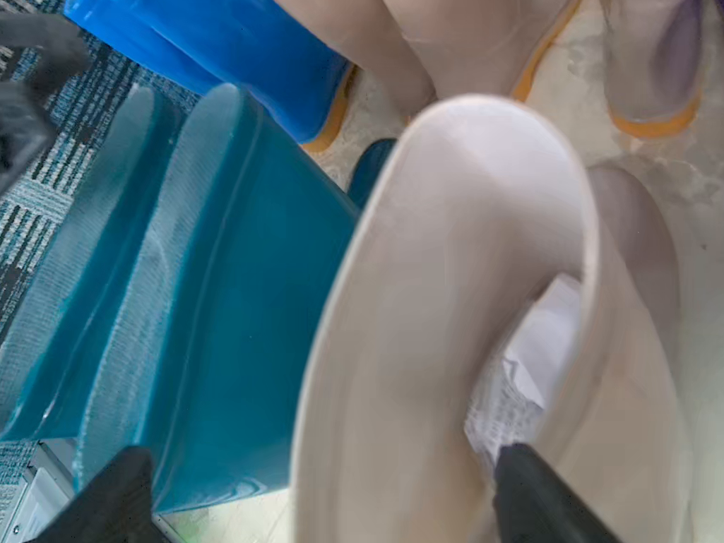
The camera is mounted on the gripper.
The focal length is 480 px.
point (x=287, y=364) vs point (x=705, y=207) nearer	Point (x=287, y=364)
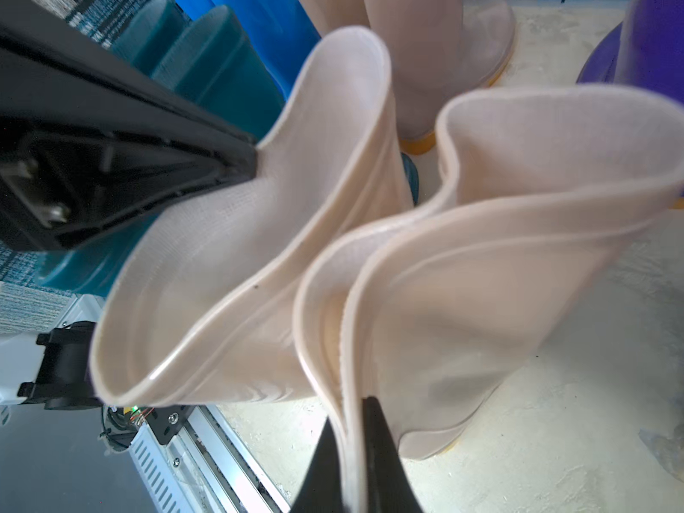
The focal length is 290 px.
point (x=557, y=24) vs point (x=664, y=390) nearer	Point (x=664, y=390)
